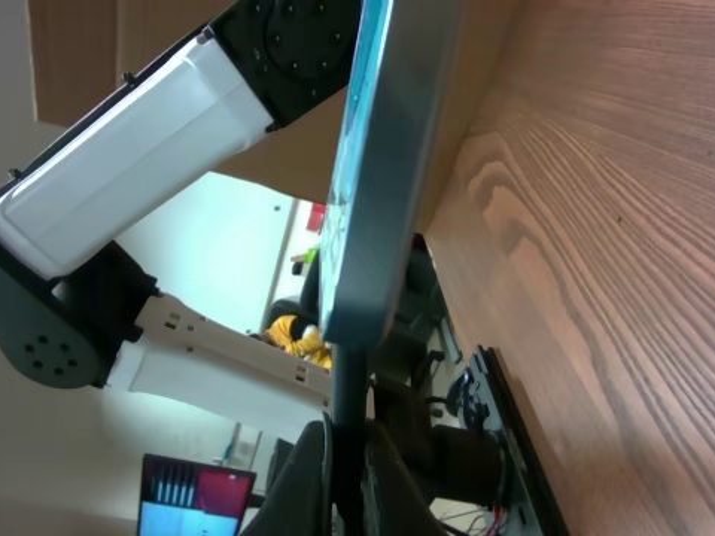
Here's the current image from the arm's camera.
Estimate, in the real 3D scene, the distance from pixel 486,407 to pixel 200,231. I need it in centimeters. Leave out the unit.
225.2
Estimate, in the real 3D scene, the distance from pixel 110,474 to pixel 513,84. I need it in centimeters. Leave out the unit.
363.9
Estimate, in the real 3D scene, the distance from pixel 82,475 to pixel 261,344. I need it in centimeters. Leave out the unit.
368.2
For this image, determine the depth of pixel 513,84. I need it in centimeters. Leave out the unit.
67.5
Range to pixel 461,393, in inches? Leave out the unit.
20.9
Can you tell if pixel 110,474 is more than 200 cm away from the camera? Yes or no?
Yes
